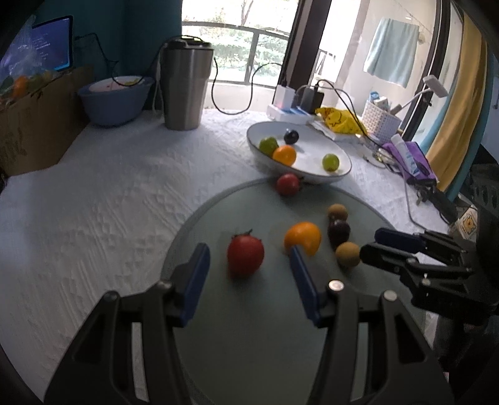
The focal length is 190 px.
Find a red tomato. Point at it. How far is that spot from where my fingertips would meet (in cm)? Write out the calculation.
Where the fingertips would meet: pixel (247, 250), depth ≈ 13.1 cm
Red tomato: pixel (245, 254), depth ≈ 13.9 cm
Ahead = object depth − fingertip depth = 13.9 − 13.1 = 0.8 cm
Right of the fingertips ≈ -0.2 cm
Down from the fingertips ≈ 0.5 cm
Straight-line distance = √(ahead² + right² + down²) = √(0.8² + (-0.2)² + 0.5²) = 1.0 cm
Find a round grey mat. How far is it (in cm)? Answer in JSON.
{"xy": [249, 326], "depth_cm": 12.1}
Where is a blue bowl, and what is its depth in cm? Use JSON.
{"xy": [114, 99], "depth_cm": 22.9}
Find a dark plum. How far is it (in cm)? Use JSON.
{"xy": [338, 231], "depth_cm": 18.0}
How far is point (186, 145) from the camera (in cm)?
27.9
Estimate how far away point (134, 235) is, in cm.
15.5
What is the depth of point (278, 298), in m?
0.141
